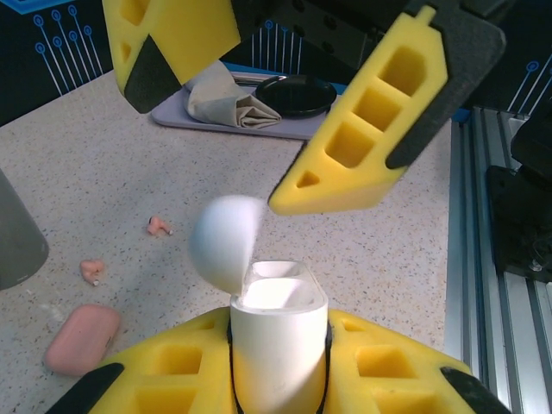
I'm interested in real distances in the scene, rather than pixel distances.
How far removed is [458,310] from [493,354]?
0.154 feet

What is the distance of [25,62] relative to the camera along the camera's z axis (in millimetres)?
568

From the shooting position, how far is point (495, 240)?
1.298 ft

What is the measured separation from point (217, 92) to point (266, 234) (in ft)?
1.048

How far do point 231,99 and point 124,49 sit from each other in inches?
17.05

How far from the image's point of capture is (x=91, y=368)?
0.274 meters

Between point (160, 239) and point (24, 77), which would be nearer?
point (160, 239)

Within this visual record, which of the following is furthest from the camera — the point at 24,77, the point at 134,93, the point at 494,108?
the point at 494,108

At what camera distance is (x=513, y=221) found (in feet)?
1.344

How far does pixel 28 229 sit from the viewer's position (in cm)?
33.5

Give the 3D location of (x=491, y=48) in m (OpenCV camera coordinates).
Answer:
(0.050, -0.037, 0.077)

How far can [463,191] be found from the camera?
0.481 m

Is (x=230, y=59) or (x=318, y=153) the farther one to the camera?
(x=230, y=59)

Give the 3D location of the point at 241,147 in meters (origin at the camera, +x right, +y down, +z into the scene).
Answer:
(-0.055, -0.093, 0.529)

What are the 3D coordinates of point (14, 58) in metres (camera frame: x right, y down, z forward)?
(-0.433, -0.246, 0.551)

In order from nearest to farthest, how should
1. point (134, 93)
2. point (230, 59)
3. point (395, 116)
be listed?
1. point (395, 116)
2. point (134, 93)
3. point (230, 59)

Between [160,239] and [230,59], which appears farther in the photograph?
[230,59]

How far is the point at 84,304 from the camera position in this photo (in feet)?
1.005

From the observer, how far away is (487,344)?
12.22 inches

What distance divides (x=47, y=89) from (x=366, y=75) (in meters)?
0.716

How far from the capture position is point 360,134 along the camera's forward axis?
8.9cm

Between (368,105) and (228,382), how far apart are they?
0.075 metres

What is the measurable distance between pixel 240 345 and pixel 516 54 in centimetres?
72.3
